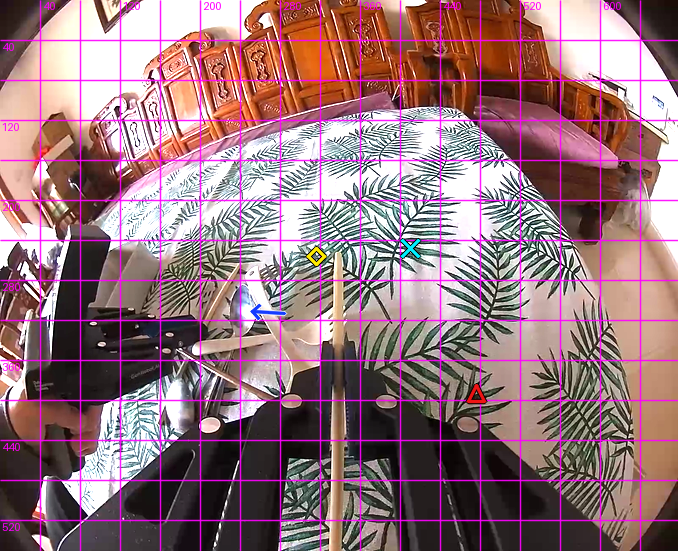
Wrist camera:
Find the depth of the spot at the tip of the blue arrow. 21 centimeters
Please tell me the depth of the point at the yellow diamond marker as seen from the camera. 26 centimeters
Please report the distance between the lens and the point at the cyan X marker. 24 centimeters
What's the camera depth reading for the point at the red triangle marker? 15 centimeters
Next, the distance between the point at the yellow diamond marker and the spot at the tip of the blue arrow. 8 centimeters
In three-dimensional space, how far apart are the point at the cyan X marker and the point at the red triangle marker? 14 centimeters
